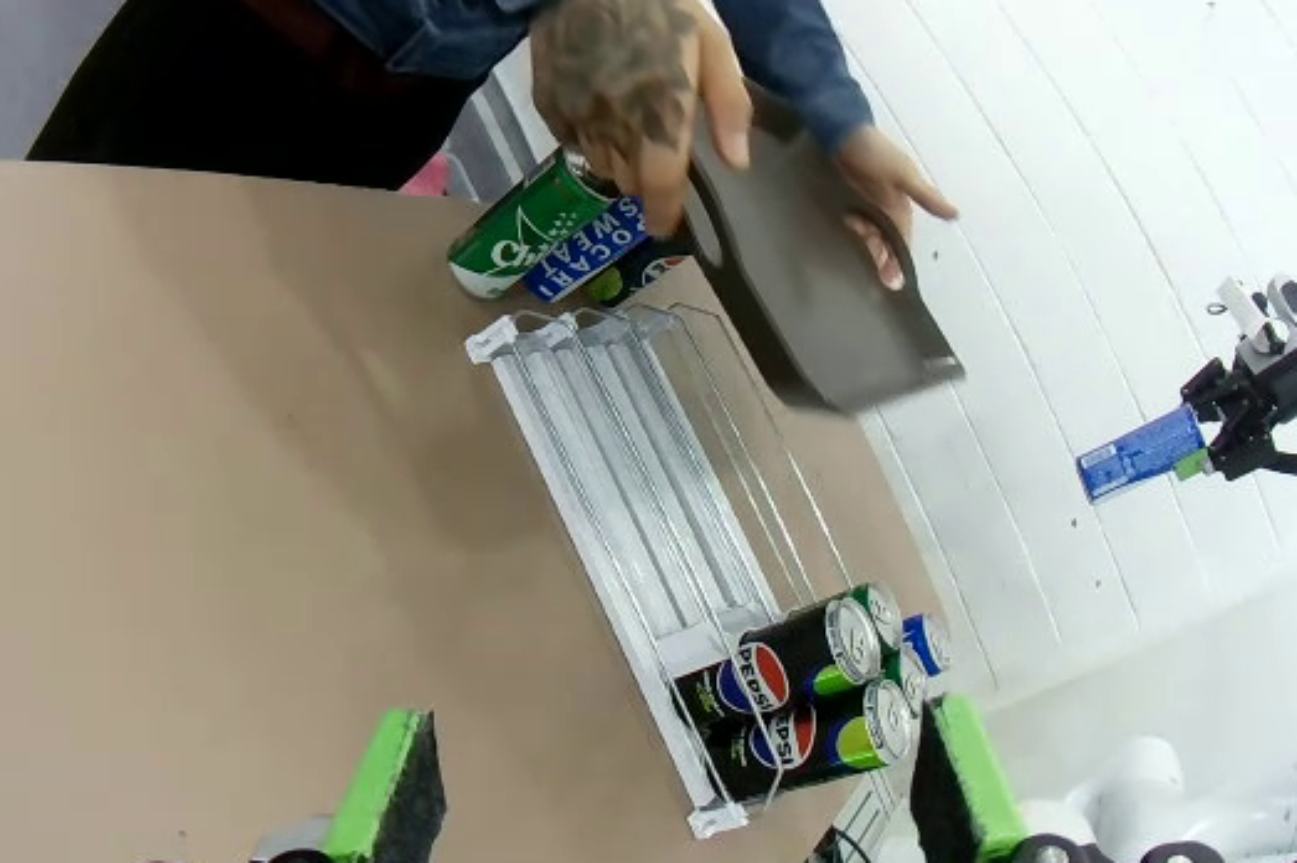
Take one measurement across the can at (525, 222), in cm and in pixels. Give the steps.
Physical size ≈ 4.6 cm
Edge pixels: (504, 196), (546, 248)
Apparent size = √((546 - 504)² + (248 - 196)²) = 67 px
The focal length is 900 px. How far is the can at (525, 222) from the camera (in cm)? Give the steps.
Distance = focal length × physical size / apparent size = 900 × 4.6 / 67 = 61.8 cm
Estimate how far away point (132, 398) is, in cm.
40.9
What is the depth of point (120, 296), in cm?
42.6
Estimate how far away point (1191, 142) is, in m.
1.429
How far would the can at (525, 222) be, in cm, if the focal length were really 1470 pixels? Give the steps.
Distance = focal length × physical size / apparent size = 1470 × 4.6 / 67 = 100.9 cm
